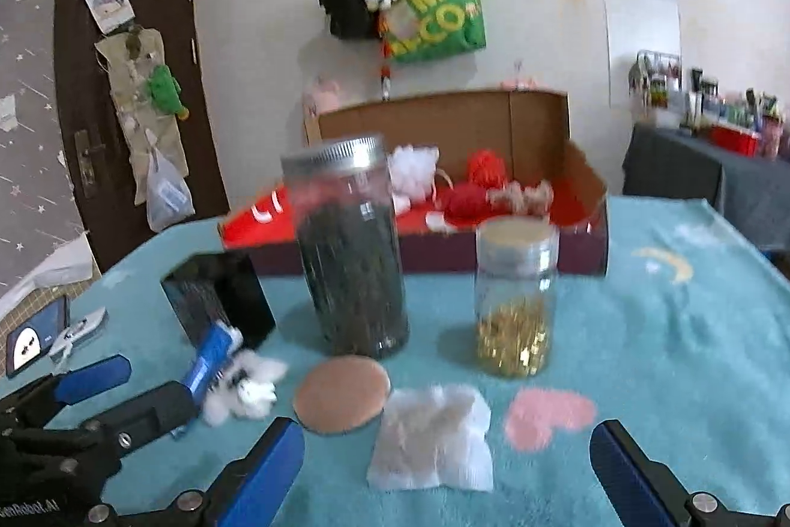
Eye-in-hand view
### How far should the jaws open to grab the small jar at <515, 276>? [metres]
0.040 metres

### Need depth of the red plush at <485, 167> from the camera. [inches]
16.6 inches

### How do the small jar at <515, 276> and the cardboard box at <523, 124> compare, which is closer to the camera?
the small jar

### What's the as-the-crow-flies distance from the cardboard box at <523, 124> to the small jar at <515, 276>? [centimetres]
36.9 centimetres

